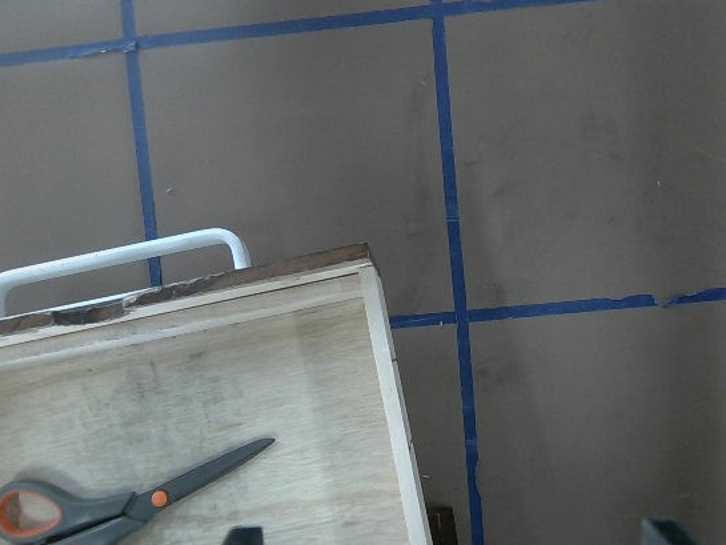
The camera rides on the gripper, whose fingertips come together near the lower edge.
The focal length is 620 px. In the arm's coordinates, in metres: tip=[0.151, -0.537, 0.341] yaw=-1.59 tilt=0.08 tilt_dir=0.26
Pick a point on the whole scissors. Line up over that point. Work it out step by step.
Whole scissors: at (69, 532)
Where the gripper would land: (431, 372)
Error right in the picture ≈ -0.228 m
Error up in the picture ≈ -0.081 m
Picture right, in the arm's axes = (cos(yaw), sin(yaw)) = (cos(-1.59), sin(-1.59)) = (-0.019, -1.000)
Picture up, in the arm's axes = (-sin(yaw), cos(yaw)) = (1.000, -0.019)
Move = error right * picture right + error up * picture up = -0.228 * (-0.019, -1.000) + (-0.081) * (1.000, -0.019) = (-0.077, 0.230) m
New position = tip + move = (0.151, -0.537) + (-0.077, 0.230) = (0.074, -0.307) m
Length of the move = sqrt((-0.077)^2 + 0.230^2) = 0.243 m
Lined up before the move (within 0.02 m)? 0.243 >= 0.02, so no
